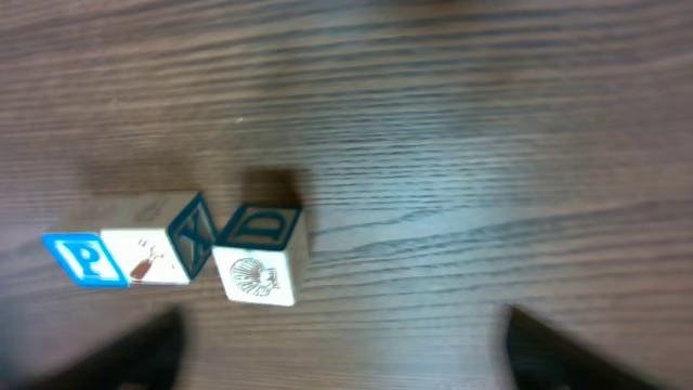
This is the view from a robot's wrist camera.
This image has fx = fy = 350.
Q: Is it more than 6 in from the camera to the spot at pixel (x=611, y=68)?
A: no
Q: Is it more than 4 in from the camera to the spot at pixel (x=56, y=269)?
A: yes
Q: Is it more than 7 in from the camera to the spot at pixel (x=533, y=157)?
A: no
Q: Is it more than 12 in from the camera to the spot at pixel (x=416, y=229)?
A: no
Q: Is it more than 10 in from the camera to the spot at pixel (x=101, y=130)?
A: no
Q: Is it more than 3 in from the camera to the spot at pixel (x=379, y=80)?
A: yes
